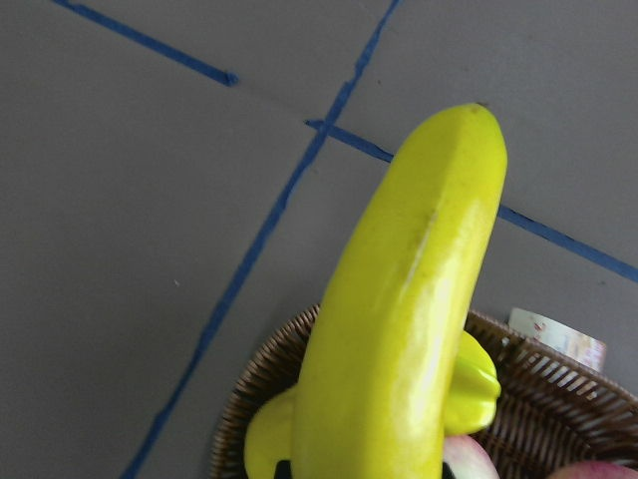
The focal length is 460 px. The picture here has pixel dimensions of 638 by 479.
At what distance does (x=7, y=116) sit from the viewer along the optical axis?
0.400 meters

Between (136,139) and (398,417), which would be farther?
(136,139)

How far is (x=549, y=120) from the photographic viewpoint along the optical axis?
0.379 meters

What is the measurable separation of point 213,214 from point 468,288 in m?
0.273

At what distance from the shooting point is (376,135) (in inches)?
15.06

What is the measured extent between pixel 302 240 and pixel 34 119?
259 millimetres

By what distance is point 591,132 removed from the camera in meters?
0.376

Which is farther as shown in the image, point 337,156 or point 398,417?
point 337,156

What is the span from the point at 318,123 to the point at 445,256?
0.917 feet

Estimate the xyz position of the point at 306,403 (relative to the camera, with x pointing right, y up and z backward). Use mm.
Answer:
(-4, -45, -124)

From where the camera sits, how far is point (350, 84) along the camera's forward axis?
1.293 feet

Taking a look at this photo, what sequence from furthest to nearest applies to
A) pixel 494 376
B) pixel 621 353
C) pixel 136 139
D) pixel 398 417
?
1. pixel 136 139
2. pixel 621 353
3. pixel 494 376
4. pixel 398 417

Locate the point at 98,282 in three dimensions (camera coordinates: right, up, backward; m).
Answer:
(-0.175, -0.036, -0.364)

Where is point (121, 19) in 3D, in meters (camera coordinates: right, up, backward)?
(-0.181, 0.199, -0.418)

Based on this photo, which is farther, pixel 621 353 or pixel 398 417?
pixel 621 353

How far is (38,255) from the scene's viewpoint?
1.217 feet

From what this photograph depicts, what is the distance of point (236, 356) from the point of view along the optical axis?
1.137 ft

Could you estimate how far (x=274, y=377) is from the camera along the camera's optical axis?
313 millimetres

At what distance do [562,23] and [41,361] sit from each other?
0.512m

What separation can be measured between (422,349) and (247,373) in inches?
8.03

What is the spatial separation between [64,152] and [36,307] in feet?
0.430

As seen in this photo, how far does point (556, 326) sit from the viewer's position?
33.1cm

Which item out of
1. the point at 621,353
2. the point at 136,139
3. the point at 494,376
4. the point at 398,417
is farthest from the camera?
the point at 136,139
